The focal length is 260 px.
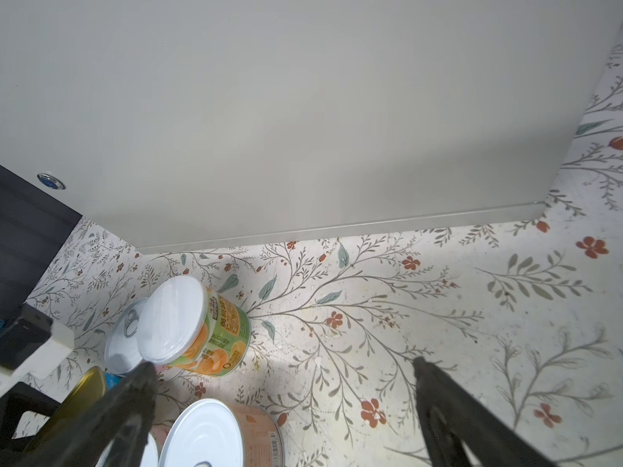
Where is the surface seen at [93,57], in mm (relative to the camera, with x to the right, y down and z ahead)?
(-148, -112, 162)

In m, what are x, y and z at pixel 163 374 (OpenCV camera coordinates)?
(-0.178, 0.159, 0.302)

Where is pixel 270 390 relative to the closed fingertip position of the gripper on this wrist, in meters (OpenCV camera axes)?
(-0.030, 0.092, 0.157)

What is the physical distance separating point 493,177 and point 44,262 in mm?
882

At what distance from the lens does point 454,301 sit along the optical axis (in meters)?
0.24

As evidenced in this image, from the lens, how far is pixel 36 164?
26.6 centimetres

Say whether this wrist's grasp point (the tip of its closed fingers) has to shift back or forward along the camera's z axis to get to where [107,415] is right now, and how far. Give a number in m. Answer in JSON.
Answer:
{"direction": "back", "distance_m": 0.030}

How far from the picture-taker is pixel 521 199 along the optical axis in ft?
0.76

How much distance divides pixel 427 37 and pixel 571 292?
20.2 cm

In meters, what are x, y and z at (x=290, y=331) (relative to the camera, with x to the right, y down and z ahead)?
(-0.023, 0.095, 0.274)

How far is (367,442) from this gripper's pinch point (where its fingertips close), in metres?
0.16

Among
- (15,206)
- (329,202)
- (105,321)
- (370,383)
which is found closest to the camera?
(370,383)

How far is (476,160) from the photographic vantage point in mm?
203

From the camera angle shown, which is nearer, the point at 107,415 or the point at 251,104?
the point at 107,415

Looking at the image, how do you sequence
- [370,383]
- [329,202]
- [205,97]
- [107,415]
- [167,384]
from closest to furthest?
[107,415] → [205,97] → [370,383] → [329,202] → [167,384]

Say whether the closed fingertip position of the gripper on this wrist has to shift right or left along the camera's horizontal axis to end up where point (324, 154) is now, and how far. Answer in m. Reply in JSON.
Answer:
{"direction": "right", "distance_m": 0.019}

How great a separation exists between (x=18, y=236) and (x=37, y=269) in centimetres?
8.4

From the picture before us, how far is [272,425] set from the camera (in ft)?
0.74

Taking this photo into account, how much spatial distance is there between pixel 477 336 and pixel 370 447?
0.12 meters

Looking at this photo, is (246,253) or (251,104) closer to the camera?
(251,104)

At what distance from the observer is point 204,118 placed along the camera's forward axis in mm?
194

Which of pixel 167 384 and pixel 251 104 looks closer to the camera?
pixel 251 104

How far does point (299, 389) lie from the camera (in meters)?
0.24

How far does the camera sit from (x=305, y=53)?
15.1 cm

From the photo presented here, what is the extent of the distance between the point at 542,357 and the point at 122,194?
1.363ft

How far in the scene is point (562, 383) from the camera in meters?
0.19

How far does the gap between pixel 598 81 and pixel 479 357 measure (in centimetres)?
17.5
